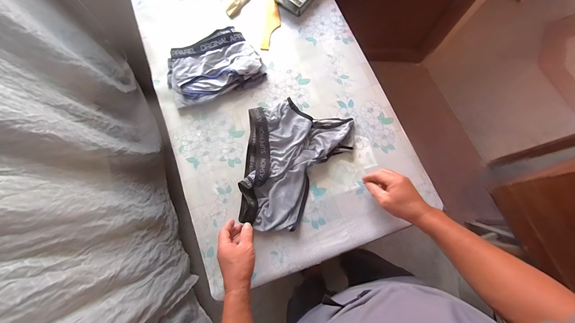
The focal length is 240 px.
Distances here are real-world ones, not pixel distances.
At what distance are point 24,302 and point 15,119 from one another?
15.66 inches

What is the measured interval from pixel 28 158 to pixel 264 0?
0.777 m

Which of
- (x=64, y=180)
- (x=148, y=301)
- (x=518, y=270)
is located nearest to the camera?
(x=518, y=270)

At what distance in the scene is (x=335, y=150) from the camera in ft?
2.057

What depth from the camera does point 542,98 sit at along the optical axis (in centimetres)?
174.0

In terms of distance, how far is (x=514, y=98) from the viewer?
5.579 ft

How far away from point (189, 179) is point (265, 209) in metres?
0.218

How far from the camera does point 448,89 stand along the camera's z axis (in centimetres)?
165.6

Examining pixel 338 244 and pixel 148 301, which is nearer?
pixel 338 244

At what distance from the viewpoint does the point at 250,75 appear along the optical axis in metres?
0.672

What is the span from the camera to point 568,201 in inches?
26.95

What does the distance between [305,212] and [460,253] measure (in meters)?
0.314

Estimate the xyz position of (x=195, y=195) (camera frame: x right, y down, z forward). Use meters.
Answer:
(-0.235, 0.087, 0.621)

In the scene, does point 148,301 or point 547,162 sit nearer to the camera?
point 148,301

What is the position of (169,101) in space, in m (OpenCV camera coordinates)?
(-0.330, -0.169, 0.683)

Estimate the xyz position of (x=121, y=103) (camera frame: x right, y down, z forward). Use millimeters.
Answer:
(-730, -256, 1073)

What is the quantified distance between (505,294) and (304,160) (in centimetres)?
42.6

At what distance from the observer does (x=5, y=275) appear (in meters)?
0.454

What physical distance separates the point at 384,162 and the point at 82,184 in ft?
2.880

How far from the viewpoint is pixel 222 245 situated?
489mm

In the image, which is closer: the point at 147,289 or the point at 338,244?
the point at 338,244

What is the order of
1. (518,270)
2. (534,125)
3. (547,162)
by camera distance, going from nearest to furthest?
(518,270) < (547,162) < (534,125)

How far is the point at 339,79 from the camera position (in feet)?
2.290
